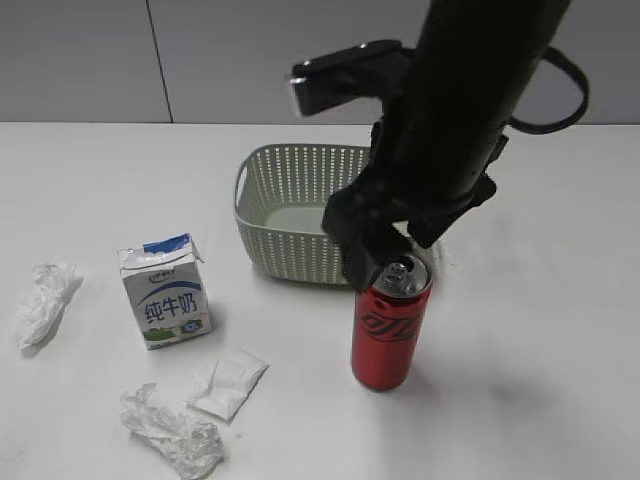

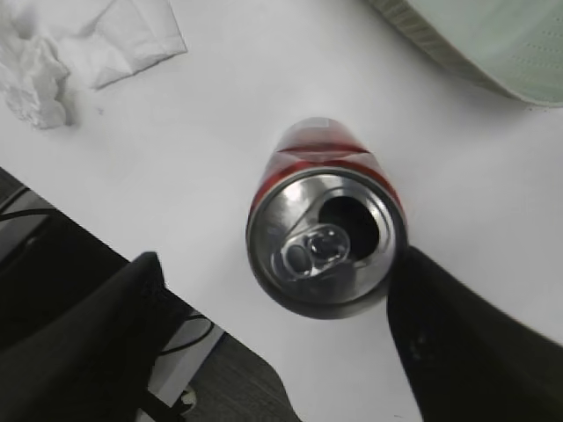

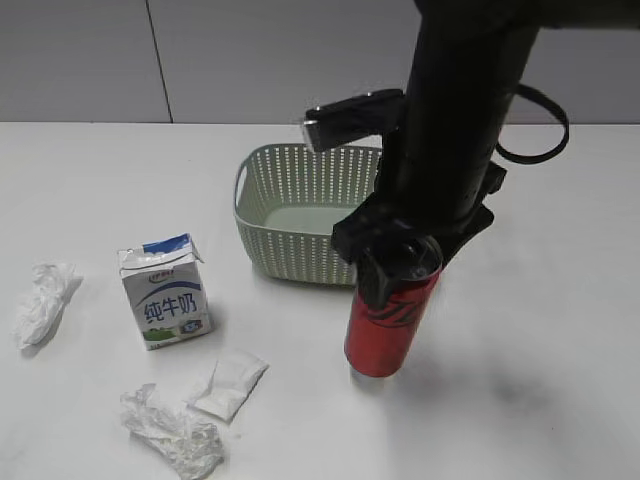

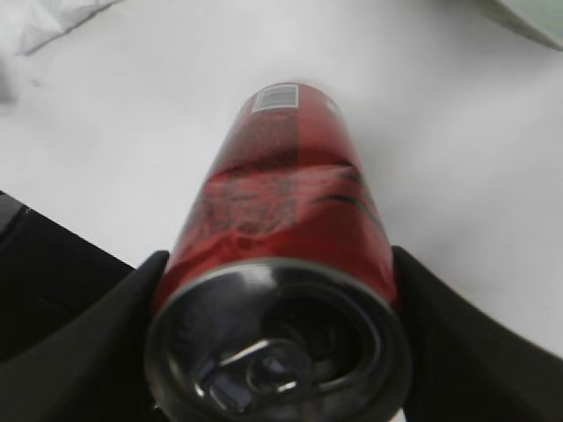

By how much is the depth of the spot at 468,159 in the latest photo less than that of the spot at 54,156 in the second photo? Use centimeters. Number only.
6.6
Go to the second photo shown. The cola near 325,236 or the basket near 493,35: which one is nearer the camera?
cola
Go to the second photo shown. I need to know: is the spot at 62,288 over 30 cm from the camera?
yes
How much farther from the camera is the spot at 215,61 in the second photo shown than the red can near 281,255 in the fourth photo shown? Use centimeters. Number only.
18.9
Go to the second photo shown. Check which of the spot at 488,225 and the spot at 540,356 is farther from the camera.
spot at 488,225
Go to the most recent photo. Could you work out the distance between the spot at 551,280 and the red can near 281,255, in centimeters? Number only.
23.5
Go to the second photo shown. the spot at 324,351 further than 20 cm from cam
yes
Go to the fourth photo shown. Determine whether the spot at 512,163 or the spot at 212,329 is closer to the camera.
spot at 212,329
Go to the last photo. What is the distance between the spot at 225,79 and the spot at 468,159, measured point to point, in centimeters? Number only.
13.1
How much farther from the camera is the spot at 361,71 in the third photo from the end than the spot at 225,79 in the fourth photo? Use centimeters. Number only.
4.0
